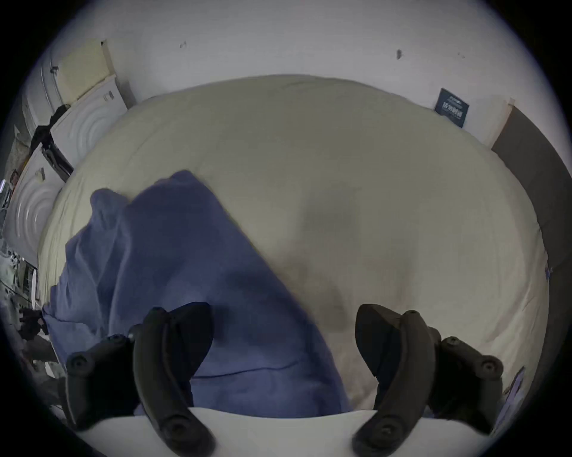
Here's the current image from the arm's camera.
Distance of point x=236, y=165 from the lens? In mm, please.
178 mm, roughly.

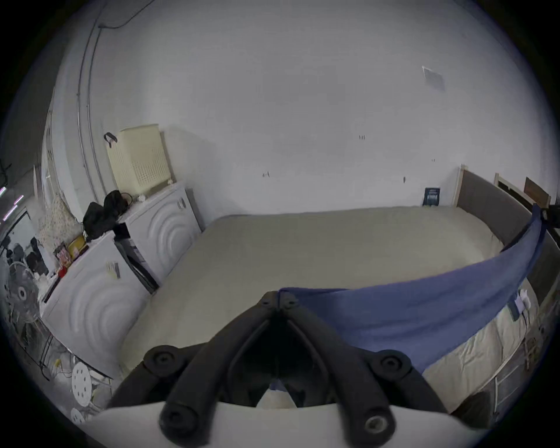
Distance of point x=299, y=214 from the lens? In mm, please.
1087 mm, roughly.

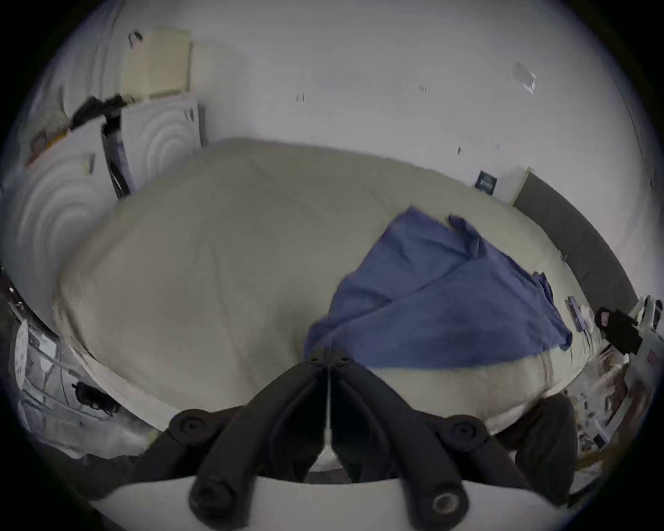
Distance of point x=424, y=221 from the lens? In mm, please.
414 mm, roughly.

